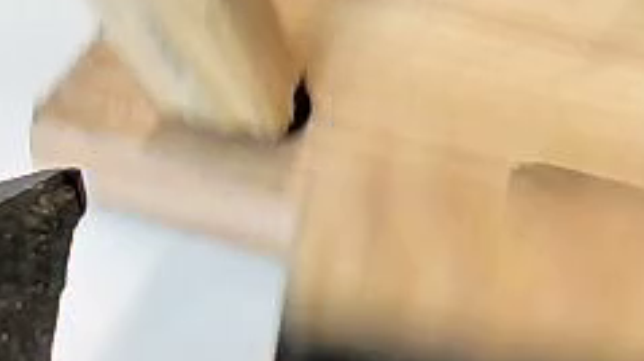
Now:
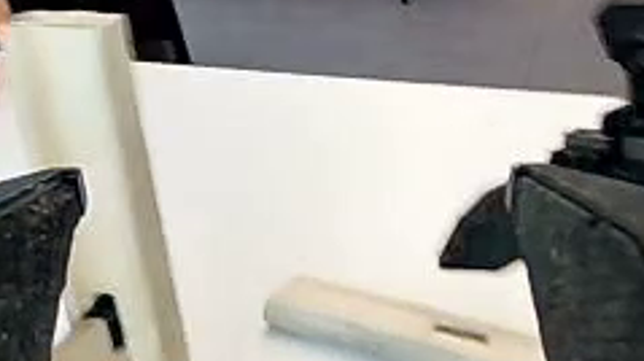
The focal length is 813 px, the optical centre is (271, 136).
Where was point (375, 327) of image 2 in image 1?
out of view
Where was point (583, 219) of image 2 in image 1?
on the gripper
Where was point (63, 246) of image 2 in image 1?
on the gripper
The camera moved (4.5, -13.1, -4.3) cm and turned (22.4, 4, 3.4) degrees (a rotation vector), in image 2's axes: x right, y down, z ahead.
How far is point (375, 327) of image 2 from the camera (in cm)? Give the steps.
Match in image 1: out of view, so can't triangulate
Estimated depth ~ 43.3 cm
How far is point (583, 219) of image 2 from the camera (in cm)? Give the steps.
Match in image 1: it moves with the camera, so can't triangulate
Estimated depth ~ 8.1 cm
